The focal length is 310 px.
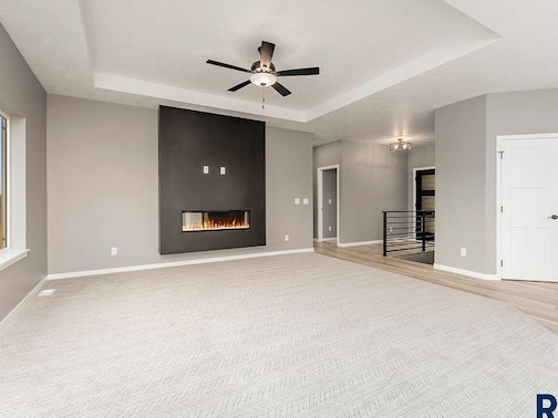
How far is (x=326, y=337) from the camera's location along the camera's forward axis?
259 centimetres

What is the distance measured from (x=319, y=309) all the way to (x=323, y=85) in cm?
337

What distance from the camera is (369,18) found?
2973 millimetres

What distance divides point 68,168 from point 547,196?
7019 millimetres

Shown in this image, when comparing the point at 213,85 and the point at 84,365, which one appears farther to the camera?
the point at 213,85

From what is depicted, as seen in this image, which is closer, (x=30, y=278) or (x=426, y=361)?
(x=426, y=361)

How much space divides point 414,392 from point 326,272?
3.06 m

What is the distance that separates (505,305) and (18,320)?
4.96m

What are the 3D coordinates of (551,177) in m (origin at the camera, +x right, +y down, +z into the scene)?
(3.88, -0.45, 4.34)

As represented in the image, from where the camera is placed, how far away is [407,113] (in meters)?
5.46

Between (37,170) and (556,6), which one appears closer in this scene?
(556,6)

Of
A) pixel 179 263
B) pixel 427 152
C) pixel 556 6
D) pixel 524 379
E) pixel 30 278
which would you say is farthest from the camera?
pixel 427 152

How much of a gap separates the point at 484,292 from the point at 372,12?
3511 millimetres

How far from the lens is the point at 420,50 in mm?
3587

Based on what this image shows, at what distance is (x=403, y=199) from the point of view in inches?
360

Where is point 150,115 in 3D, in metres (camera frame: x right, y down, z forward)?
(-2.18, -1.59, 5.23)

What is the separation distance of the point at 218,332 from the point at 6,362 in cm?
149

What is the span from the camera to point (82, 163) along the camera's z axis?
475cm

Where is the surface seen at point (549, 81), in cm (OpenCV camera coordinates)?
(356, -168, 399)

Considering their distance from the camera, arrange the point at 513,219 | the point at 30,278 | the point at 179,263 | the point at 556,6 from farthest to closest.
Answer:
the point at 179,263
the point at 513,219
the point at 30,278
the point at 556,6

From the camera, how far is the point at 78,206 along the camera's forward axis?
4740mm

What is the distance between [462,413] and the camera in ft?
5.46

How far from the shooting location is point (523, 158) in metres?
4.44
